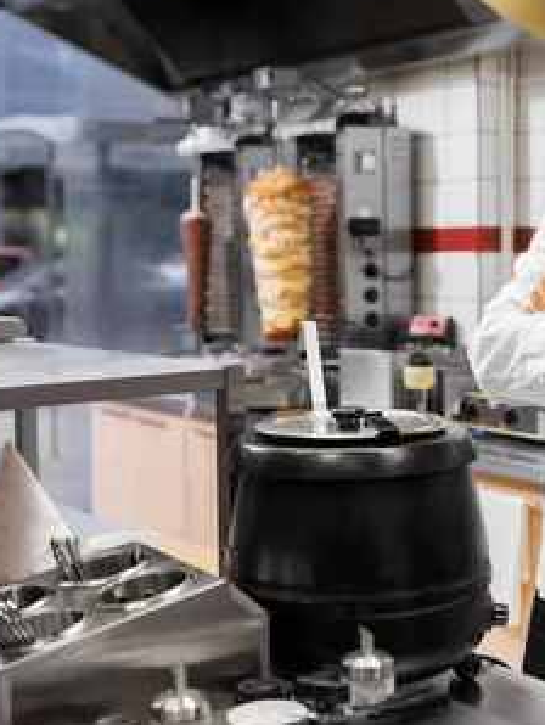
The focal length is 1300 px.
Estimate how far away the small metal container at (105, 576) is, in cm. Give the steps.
Edges: (64, 603), (142, 543)
Actual span ≈ 11.9 cm
Span in the image = √((142 − 64)² + (603 − 543)²) = 98 px
Distance = focal length × actual span ÷ span in the image = 1300 × 11.9 ÷ 98 = 157.9 cm
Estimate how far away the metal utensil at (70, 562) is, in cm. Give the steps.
Edges: (62, 537), (75, 582)
Actual span ≈ 5.6 cm
Span in the image = √((75 − 62)² + (582 − 537)²) = 47 px
Distance = focal length × actual span ÷ span in the image = 1300 × 5.6 ÷ 47 = 154.9 cm
